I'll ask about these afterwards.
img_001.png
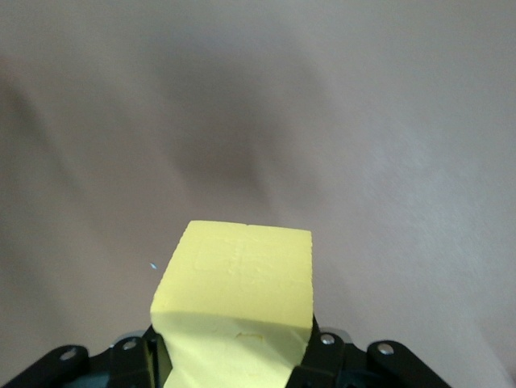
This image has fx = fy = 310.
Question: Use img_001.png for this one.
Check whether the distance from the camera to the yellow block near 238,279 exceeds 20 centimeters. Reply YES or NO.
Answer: NO

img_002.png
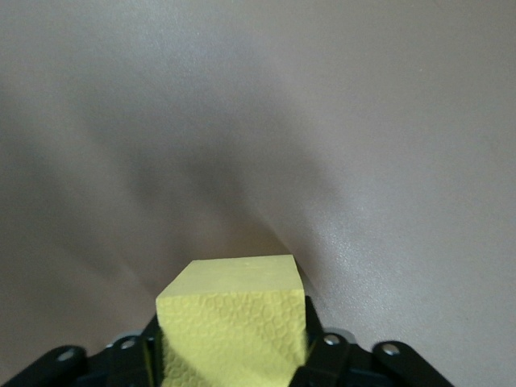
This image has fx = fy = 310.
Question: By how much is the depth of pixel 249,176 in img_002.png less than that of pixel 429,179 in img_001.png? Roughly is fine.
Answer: 8 centimeters

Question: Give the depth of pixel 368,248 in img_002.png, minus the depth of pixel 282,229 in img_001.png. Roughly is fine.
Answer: 3 centimeters

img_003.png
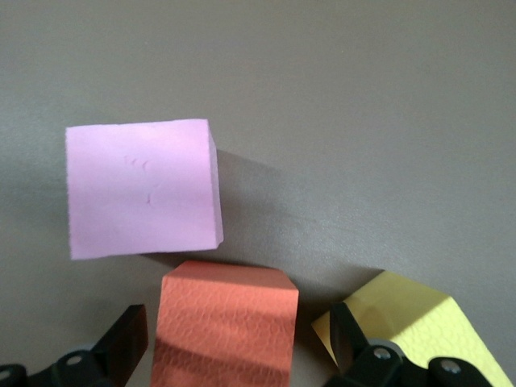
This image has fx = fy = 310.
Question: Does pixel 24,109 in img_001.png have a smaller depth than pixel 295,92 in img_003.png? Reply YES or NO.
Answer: NO

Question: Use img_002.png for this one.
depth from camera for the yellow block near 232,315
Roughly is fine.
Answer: 12 centimeters

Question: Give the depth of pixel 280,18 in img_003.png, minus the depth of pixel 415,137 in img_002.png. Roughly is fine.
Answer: 3 centimeters

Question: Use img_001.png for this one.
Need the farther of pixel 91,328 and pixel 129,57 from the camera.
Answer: pixel 91,328

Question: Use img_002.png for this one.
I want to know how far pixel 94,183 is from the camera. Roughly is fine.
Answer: 19 centimeters

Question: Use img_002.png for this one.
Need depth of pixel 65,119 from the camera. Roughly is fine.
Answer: 19 centimeters

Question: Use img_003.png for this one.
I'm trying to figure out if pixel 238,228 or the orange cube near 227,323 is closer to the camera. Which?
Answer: the orange cube near 227,323

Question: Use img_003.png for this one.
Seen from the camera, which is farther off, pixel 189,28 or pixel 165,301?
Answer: pixel 189,28

